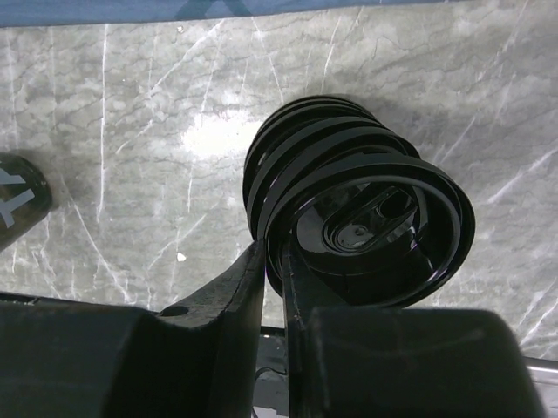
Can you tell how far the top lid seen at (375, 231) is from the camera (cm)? 16.4 cm
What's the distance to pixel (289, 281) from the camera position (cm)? 9.7 cm
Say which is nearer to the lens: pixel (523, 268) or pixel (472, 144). Pixel (472, 144)
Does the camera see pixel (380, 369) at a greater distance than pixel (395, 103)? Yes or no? No
